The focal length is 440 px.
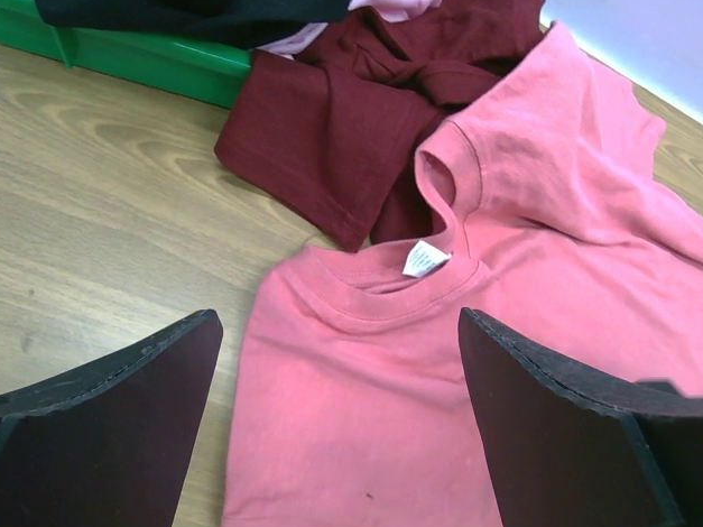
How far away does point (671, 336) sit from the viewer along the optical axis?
36.7 centimetres

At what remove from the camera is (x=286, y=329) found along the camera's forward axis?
0.863 feet

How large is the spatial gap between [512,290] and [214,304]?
0.702 feet

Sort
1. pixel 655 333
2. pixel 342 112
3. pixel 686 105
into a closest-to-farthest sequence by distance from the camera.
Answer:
1. pixel 342 112
2. pixel 655 333
3. pixel 686 105

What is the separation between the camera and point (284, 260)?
281mm

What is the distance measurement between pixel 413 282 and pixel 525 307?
4.03 inches

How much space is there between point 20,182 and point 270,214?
0.141 metres

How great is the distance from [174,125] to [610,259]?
35.7 centimetres

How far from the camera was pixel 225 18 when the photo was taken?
21.4 centimetres

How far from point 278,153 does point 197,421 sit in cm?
18.0

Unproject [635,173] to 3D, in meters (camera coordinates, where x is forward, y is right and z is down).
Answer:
(0.407, 0.266, -0.085)

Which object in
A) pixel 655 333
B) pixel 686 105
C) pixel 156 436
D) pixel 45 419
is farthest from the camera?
pixel 686 105

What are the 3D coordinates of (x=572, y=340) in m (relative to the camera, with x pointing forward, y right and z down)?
(0.335, 0.171, 0.059)

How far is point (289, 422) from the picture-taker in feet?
0.823

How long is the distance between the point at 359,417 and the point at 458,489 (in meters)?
0.078

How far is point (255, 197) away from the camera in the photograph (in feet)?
0.947

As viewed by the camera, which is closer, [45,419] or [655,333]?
[45,419]

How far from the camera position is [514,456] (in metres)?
0.101

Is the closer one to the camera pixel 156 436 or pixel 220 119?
pixel 156 436

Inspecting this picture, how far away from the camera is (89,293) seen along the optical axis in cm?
24.1

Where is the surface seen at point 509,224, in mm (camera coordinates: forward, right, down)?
(314, 113, -28)

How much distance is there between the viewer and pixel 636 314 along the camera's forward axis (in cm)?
36.3

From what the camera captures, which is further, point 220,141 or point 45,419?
point 220,141
